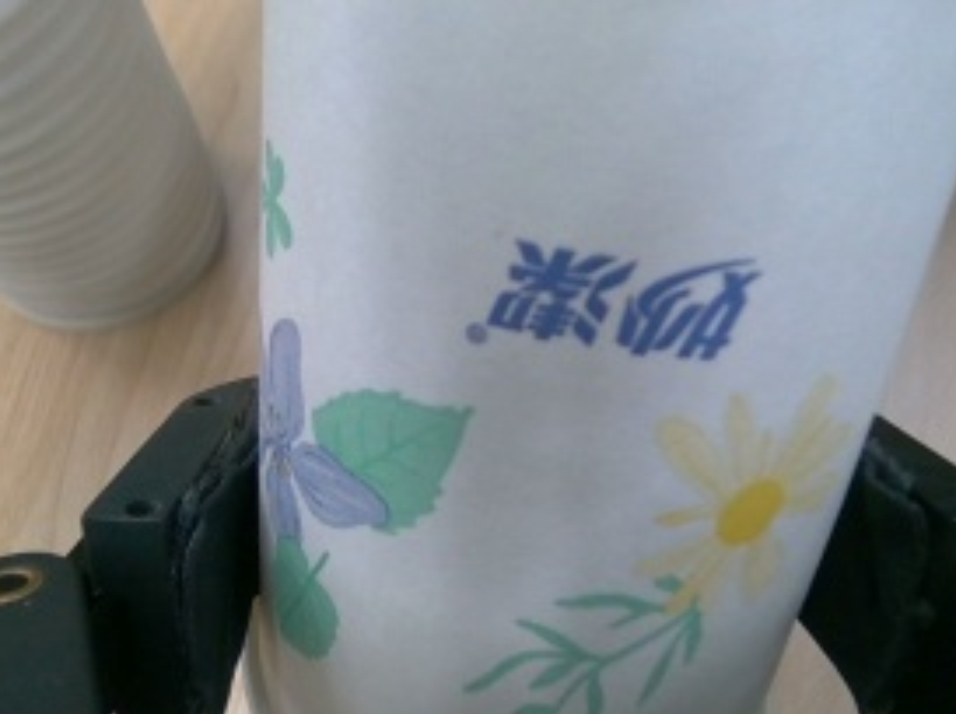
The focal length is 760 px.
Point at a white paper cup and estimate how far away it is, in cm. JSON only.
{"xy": [607, 197], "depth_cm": 4.9}
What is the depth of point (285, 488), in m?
0.07
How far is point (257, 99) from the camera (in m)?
0.23
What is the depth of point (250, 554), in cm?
8.6
